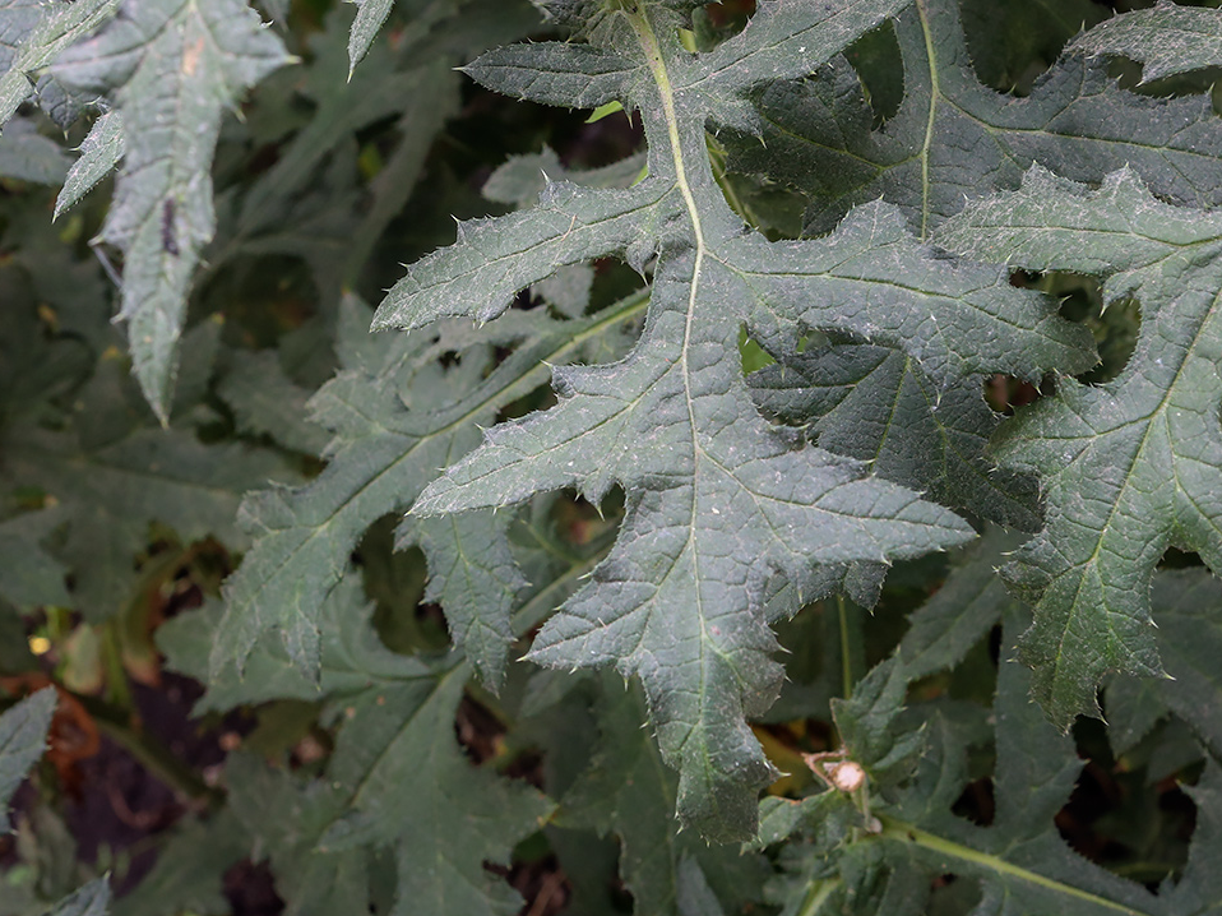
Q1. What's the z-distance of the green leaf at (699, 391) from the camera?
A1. 0.581 meters

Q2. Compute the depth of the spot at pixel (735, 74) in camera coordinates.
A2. 0.622 meters

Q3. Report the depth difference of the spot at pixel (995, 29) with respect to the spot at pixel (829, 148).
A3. 0.125 meters

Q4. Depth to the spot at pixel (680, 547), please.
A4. 0.554 meters

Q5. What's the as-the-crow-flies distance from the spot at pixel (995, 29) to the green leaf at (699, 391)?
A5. 0.282 meters

